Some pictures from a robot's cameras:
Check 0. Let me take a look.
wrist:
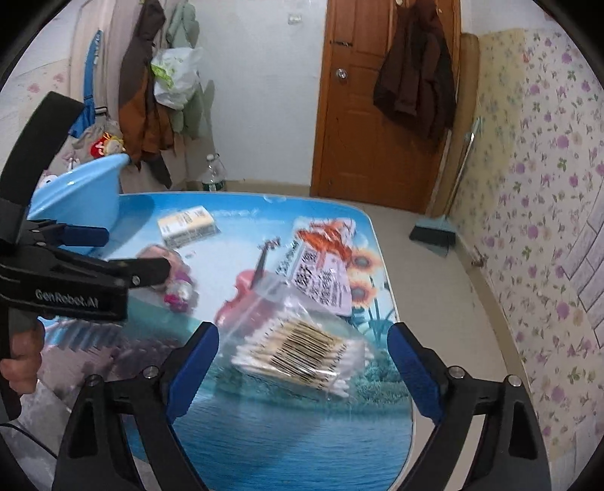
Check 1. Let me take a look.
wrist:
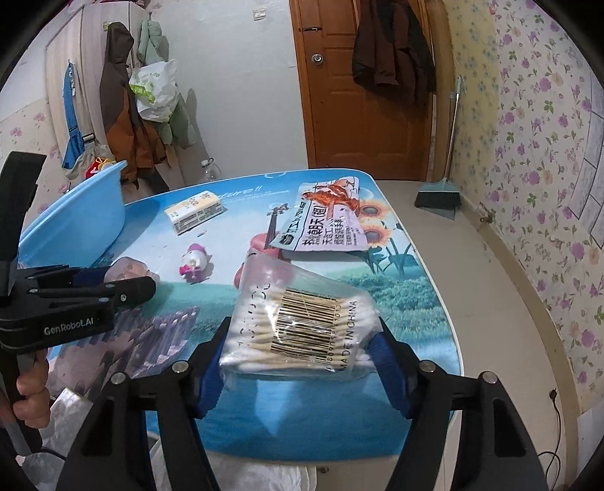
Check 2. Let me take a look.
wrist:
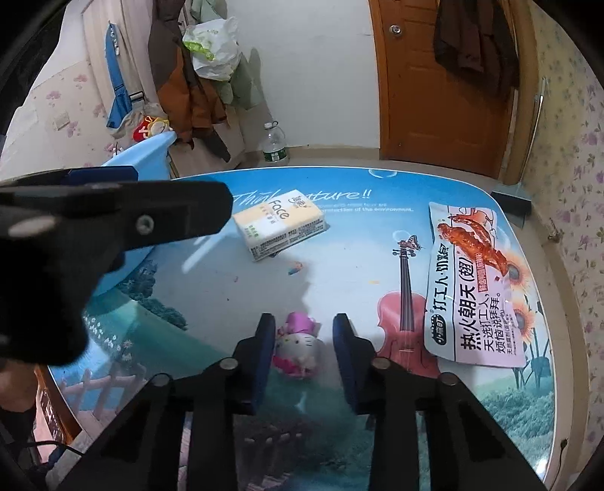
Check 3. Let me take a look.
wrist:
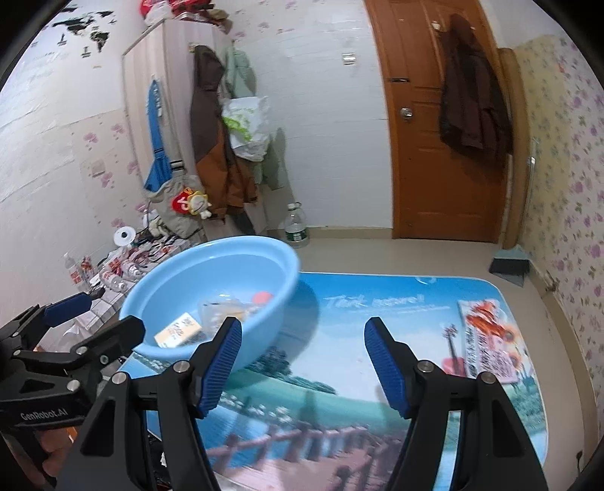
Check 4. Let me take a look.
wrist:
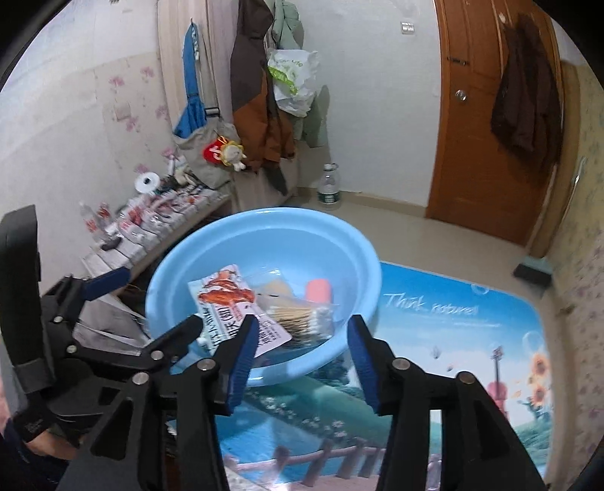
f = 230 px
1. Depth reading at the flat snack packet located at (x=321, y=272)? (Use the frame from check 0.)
About 203 mm
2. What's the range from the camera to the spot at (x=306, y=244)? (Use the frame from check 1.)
About 174 mm
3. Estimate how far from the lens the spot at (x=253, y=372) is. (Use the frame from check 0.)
About 123 mm
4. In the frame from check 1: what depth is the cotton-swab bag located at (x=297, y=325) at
About 94 mm
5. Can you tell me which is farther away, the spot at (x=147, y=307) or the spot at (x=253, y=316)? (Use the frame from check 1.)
The spot at (x=147, y=307)
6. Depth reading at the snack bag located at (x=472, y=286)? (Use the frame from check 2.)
About 123 mm
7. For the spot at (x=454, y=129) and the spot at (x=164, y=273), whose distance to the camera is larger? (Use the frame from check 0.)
The spot at (x=454, y=129)
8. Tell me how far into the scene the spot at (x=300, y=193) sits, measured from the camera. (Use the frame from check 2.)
About 192 mm
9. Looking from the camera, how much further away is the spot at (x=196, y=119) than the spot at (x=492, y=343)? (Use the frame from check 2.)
About 765 mm
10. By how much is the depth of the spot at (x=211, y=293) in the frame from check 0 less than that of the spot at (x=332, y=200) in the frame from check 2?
33 mm
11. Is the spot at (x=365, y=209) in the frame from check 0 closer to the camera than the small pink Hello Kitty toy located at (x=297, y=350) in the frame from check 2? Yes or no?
No
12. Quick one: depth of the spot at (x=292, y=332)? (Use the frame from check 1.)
About 93 mm
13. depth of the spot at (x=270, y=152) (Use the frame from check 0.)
About 1461 mm
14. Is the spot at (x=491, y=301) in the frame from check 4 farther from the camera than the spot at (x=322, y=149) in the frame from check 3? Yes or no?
No
